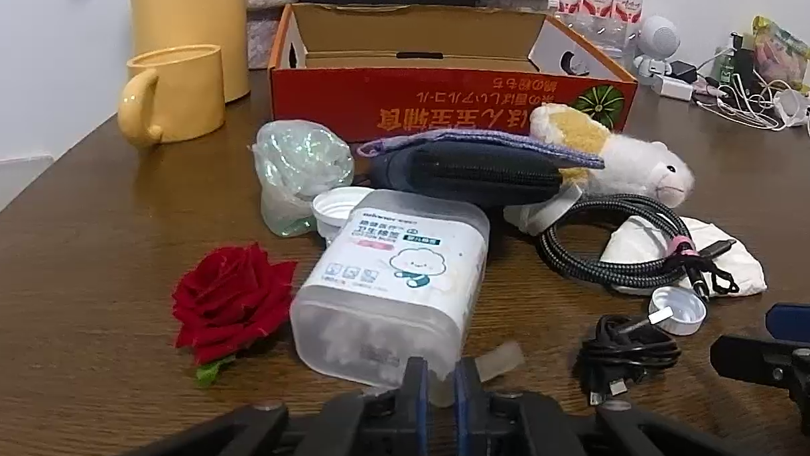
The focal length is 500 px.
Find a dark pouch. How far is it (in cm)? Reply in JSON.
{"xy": [486, 175], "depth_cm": 20.8}
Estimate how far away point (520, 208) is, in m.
0.276
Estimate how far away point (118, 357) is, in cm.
18.3
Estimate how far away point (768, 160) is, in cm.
51.1
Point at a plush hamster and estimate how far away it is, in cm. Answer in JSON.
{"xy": [634, 165], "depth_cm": 30.4}
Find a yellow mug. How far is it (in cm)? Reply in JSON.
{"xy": [173, 93], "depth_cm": 37.8}
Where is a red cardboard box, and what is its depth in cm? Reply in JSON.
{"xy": [363, 72], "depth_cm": 36.6}
